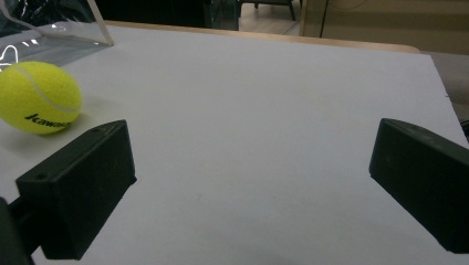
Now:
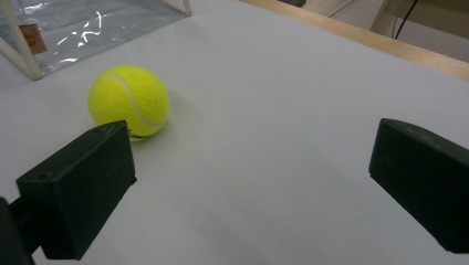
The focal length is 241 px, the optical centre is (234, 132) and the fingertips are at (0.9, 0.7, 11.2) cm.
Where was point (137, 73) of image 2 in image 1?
[40, 64]
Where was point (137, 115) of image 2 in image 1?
[41, 97]
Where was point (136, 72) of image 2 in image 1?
[38, 63]
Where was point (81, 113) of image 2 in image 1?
out of view
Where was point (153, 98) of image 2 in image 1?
[57, 83]
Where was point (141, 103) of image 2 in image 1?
[43, 86]
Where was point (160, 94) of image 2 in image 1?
[67, 81]
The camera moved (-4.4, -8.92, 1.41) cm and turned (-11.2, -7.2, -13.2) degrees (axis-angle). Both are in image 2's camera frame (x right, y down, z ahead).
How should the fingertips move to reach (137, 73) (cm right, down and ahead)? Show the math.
In image 1: (40, 64)
Lens distortion: small
Corrected for the turn = (40, 64) rotated by (11.2, 7.2, 13.2) degrees = (96, -23)
Shift in y = -23 - 73 = -96 px
Pixels from centre = -23 - 132 = -155 px
Depth = (focal length * move down - pixels from centre * move ahead) / shift = (241 * (-8.92) - (-155) * 1.41) / (-96) = (-2149.72 - (-218.55)) / (-96) = -1931.17 / (-96) = 20.1 cm
Right of the camera = (x - centre x) * depth / focal length = (137 - 234) * 20.1 / 241 = -8.1 cm
Down from the camera = (y - centre y) * depth / focal length = (73 - 132) * 20.1 / 241 = -4.9 cm
Offset = (right, down, depth) - fingertips = (-8.1, -4.9, 20.1) - (0.9, 0.7, 11.2) = (-9.0, -5.6, 8.9) cm
Would closing now pinch that exact spot? no
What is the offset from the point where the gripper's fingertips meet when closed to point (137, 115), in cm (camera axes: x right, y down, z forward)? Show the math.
In image 1: (41, 97)
Lens distortion: small
Corrected for the turn = (41, 97) rotated by (11.2, 7.2, 13.2) degrees = (94, 13)
Shift in y = 13 - 115 = -102 px
Pixels from centre = 13 - 132 = -119 px
Depth = (focal length * move down - pixels from centre * move ahead) / shift = (241 * (-8.92) - (-119) * 1.41) / (-102) = (-2149.72 - (-167.79)) / (-102) = -1981.93 / (-102) = 19.4 cm
Right of the camera = (x - centre x) * depth / focal length = (137 - 234) * 19.4 / 241 = -7.8 cm
Down from the camera = (y - centre y) * depth / focal length = (115 - 132) * 19.4 / 241 = -1.4 cm
Offset = (right, down, depth) - fingertips = (-7.8, -1.4, 19.4) - (0.9, 0.7, 11.2) = (-8.7, -2.1, 8.2) cm
Would closing now pinch that exact spot? no
